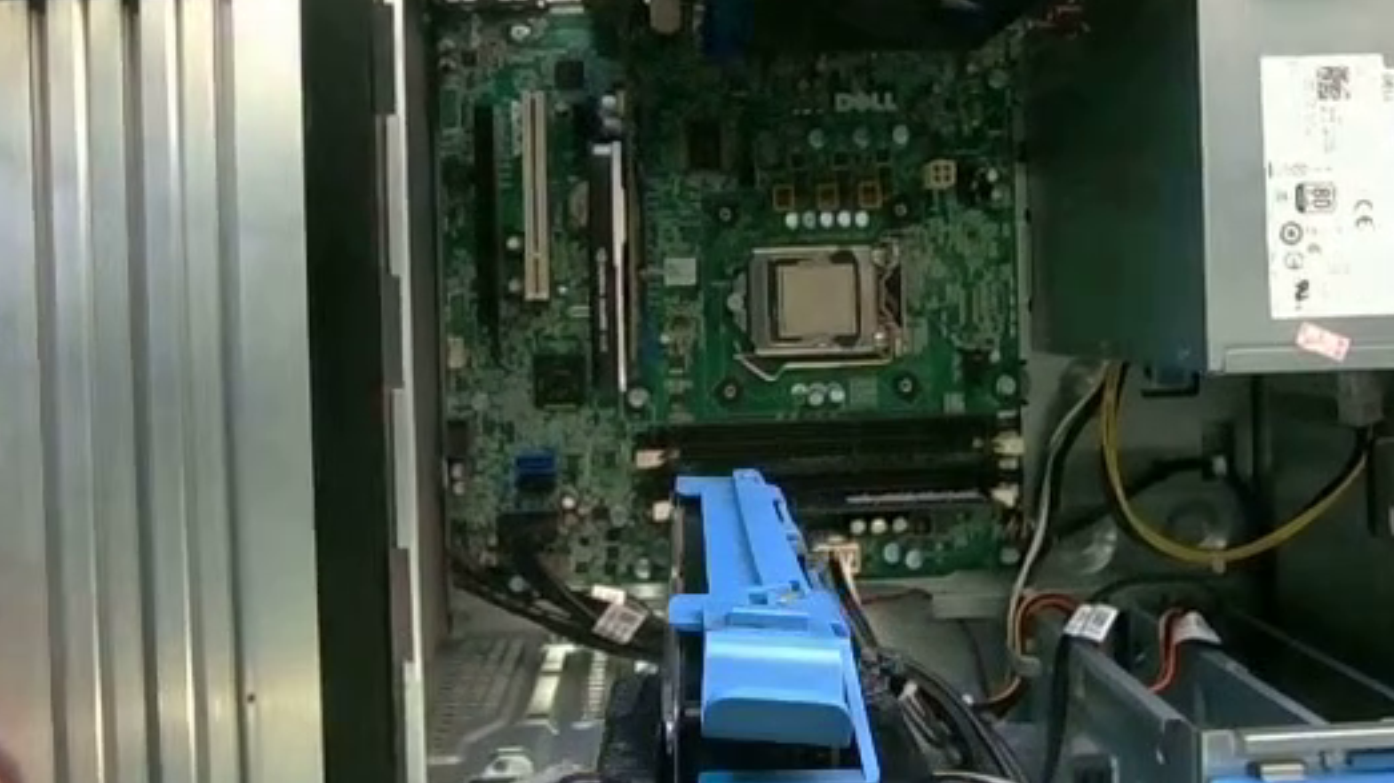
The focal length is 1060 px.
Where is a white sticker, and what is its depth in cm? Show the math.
Pixel: (1334, 107)
Edges: (1330, 57), (1339, 316)
Span in the image = √((1339 − 1330)² + (316 − 57)²) = 259 px
Physical span ≈ 7.7 cm
Depth = focal length × physical span / span in the image = 1060 × 7.7 / 259 = 31.5 cm
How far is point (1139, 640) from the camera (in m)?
0.42
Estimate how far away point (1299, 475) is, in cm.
42.9
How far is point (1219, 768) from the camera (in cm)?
30.6
